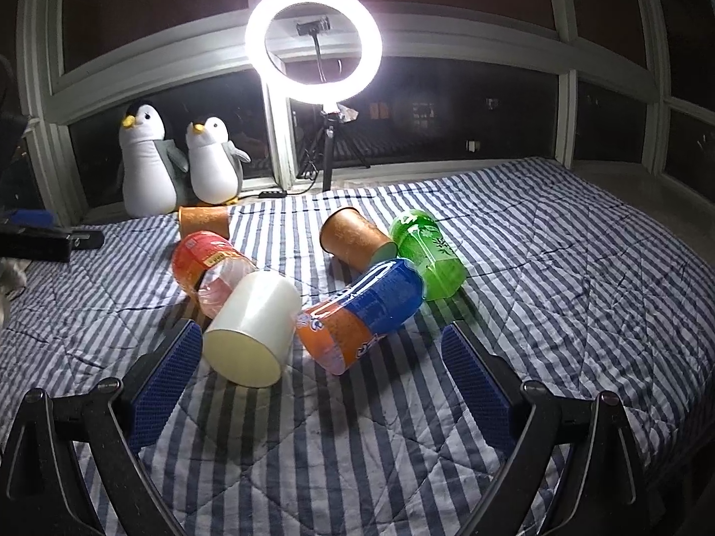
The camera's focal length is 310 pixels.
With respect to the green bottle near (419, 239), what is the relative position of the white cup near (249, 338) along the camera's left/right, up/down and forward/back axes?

left 17.1 cm; down 7.4 cm; back 12.3 cm

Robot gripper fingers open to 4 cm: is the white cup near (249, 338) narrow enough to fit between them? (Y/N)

N

